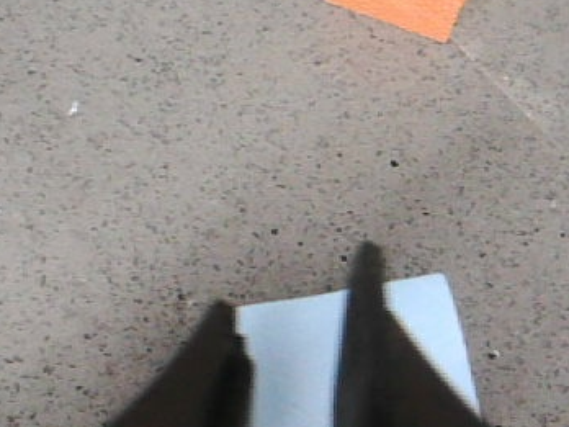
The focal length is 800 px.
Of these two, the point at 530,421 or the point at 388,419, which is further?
the point at 530,421

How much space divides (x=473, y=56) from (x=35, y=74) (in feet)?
0.63

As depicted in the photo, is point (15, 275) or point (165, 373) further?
point (15, 275)

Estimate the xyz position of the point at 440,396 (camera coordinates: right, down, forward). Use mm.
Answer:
(18, 21, 94)

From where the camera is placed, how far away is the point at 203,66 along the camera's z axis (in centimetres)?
34.9

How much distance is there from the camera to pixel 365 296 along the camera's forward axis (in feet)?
0.39

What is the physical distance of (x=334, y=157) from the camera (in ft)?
1.10

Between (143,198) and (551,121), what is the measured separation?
17.8 centimetres

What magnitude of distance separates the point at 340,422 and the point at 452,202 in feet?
0.73

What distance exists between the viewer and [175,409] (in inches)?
3.45

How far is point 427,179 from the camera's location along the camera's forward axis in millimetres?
334

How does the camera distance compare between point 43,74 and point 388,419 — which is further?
point 43,74

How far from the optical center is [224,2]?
1.181 ft

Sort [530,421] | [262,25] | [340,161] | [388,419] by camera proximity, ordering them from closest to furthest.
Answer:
[388,419] → [530,421] → [340,161] → [262,25]

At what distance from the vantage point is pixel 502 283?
0.32 metres

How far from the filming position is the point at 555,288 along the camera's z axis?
1.049 feet

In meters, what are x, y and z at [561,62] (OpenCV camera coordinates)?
(0.125, -0.068, 0.356)

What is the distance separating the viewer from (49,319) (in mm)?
308

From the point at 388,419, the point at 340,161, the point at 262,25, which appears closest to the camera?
the point at 388,419

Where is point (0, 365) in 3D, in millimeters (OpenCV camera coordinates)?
(-104, 56, 302)

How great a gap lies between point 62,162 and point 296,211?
98 mm

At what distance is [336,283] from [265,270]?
0.093 feet

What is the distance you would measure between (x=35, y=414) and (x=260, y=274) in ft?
0.32
